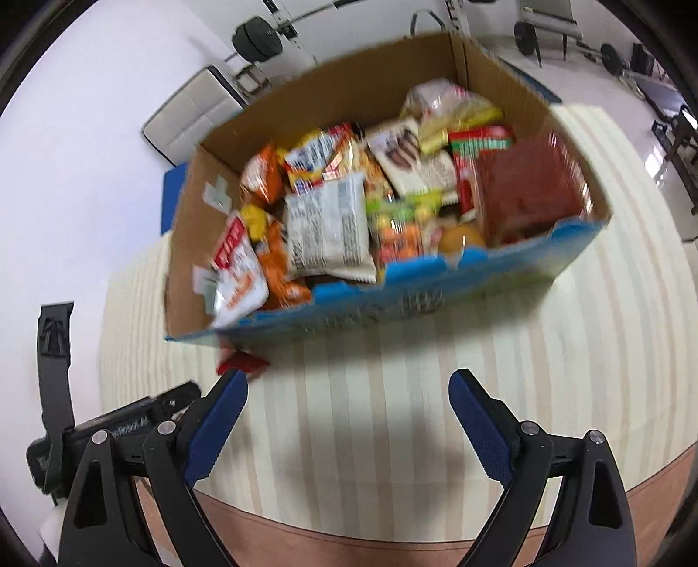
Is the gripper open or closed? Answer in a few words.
It is open.

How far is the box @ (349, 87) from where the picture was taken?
23.8 centimetres

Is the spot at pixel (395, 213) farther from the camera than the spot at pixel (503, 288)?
yes

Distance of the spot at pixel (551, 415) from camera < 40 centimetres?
yes

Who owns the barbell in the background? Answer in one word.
Unknown

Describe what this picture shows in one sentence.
A gripper's two fingers reach over a striped surface towards a cardboard box filled with assorted packaged snacks, with gym equipment in the background.

